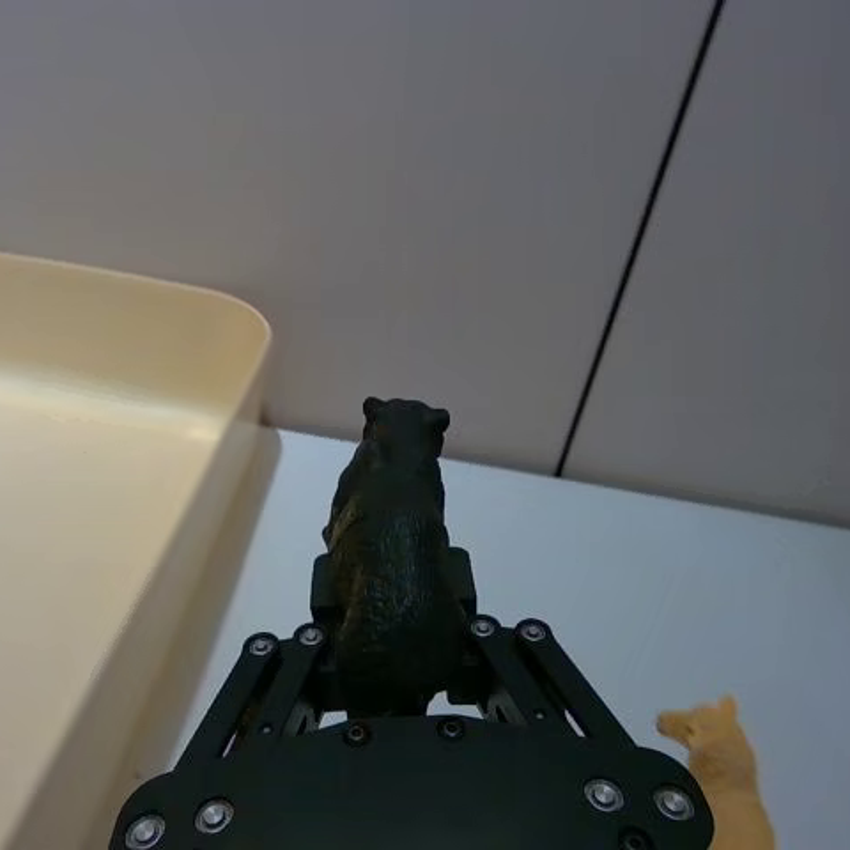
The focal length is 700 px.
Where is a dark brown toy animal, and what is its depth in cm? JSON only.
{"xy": [399, 638], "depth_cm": 14.0}
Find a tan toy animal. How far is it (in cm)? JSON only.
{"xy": [721, 757], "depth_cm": 20.9}
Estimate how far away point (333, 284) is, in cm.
36.9
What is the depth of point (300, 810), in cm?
10.1
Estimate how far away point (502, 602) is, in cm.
33.5
